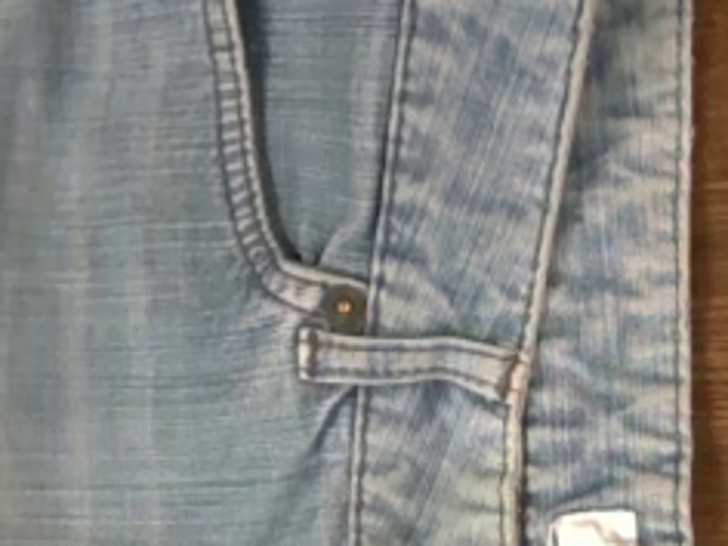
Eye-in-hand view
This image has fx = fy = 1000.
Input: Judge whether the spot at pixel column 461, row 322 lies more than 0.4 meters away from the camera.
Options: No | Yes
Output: No
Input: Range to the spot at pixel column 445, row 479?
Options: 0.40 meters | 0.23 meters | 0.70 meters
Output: 0.23 meters
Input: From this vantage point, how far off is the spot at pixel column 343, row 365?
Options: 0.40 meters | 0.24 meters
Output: 0.24 meters
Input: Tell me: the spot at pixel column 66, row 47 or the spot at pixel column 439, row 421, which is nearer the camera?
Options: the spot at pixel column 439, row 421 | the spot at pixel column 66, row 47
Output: the spot at pixel column 439, row 421
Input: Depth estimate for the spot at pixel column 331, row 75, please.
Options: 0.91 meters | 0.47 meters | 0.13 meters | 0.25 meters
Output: 0.25 meters
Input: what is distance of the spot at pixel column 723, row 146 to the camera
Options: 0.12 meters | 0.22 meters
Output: 0.22 meters
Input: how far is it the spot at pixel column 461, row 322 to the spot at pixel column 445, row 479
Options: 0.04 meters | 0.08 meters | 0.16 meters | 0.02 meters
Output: 0.04 meters
